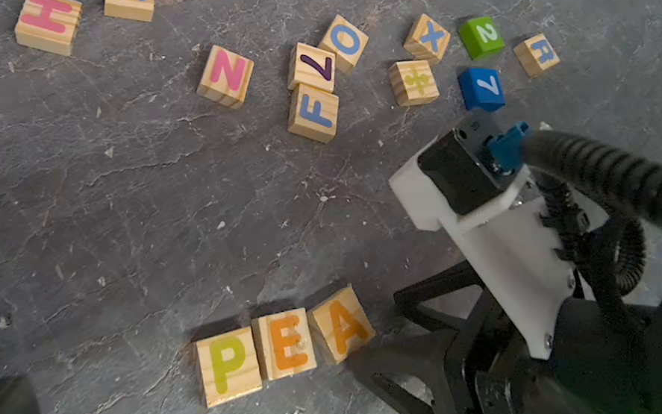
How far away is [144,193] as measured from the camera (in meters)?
0.282

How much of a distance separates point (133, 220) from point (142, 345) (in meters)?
0.062

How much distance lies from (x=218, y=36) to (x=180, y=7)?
0.032 metres

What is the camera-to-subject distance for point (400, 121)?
15.07 inches

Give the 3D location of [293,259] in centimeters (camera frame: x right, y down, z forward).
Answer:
(-2.5, 2.8, 31.6)

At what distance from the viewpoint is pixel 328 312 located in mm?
302

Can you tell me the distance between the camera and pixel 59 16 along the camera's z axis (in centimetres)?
26.6

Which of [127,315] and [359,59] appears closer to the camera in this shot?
[127,315]

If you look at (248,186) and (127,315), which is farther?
(248,186)

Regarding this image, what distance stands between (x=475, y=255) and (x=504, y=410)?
5.5cm

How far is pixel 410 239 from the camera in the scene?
359mm

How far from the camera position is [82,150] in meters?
0.271

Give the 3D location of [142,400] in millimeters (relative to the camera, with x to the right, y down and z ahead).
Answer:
(-96, 90, 259)

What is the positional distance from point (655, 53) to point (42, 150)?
0.610 meters

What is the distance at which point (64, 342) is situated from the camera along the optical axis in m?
0.248

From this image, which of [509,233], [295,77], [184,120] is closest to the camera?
[509,233]

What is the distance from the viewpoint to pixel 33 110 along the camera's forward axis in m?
0.262

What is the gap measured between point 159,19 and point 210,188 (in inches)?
4.48

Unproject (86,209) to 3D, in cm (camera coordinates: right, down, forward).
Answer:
(-13.5, 0.1, 26.5)

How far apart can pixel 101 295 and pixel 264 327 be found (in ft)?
0.289

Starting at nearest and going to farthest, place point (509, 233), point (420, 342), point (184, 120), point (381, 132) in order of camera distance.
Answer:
point (509, 233)
point (420, 342)
point (184, 120)
point (381, 132)

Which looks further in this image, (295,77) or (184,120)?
(295,77)

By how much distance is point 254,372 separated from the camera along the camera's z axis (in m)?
0.274
